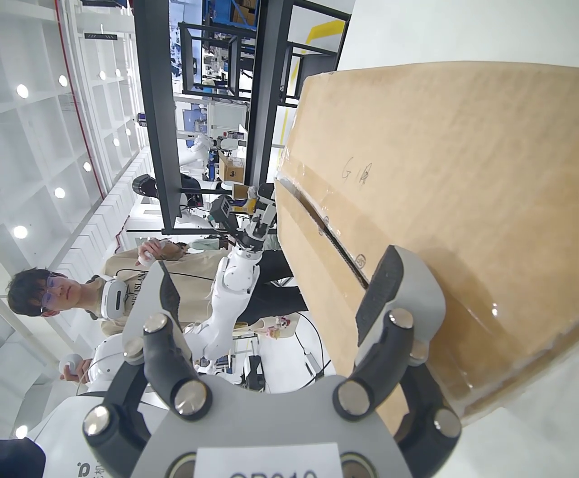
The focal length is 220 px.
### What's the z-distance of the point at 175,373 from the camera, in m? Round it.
0.06 m.

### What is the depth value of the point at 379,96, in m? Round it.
0.14 m.

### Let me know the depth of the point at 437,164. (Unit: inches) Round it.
4 in.

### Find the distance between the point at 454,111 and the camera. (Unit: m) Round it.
0.09 m.

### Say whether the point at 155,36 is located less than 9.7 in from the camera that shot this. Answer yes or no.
No.

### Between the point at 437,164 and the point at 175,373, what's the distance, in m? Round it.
0.14 m.

